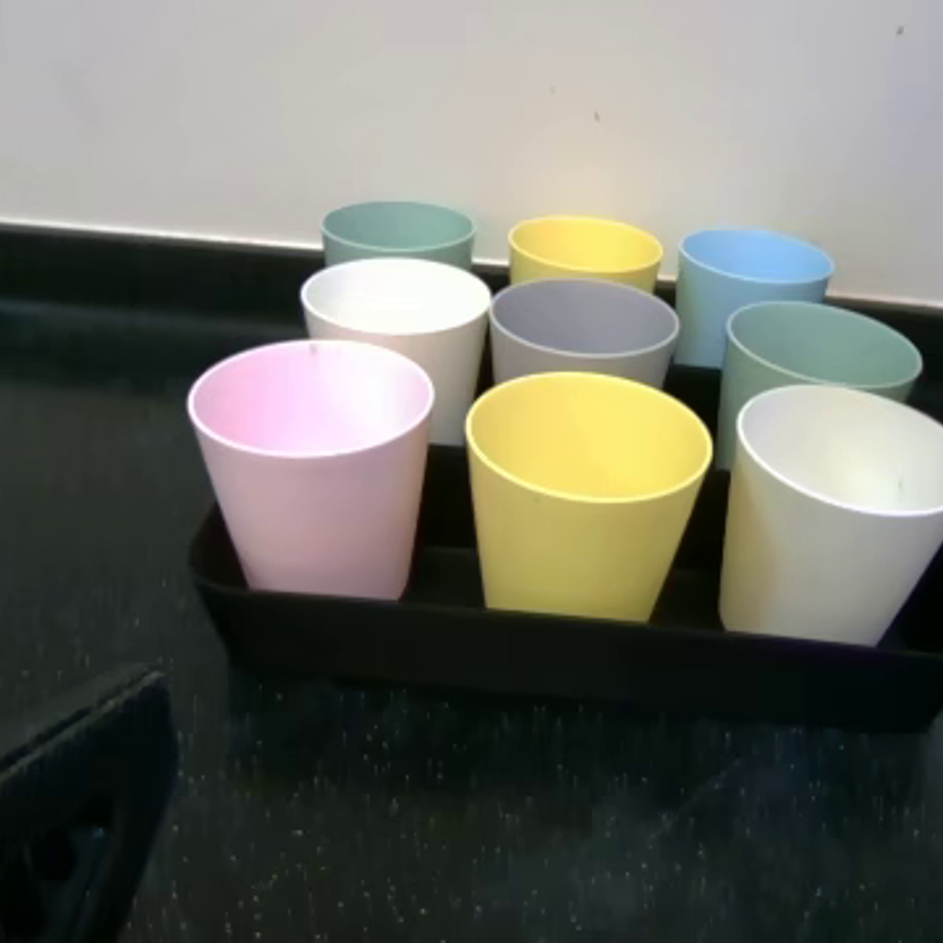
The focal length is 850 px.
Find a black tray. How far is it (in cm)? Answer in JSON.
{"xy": [425, 640], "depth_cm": 26.6}
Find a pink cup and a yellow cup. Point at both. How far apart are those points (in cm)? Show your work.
Pink cup: pixel (307, 407), depth: about 29.7 cm
Yellow cup: pixel (588, 443), depth: about 29.3 cm
Difference across the image: about 9.8 cm
Depth difference = 29.7 - 29.3 = 0.4 cm
Straight-line distance = sqrt(difference across the image^2 + depth difference^2) = sqrt(9.8^2 + 0.4^2) = 9.8 cm
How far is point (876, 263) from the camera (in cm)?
47.8
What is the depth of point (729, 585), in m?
0.291
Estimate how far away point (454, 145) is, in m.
0.459
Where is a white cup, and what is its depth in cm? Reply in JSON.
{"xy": [855, 470], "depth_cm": 29.6}
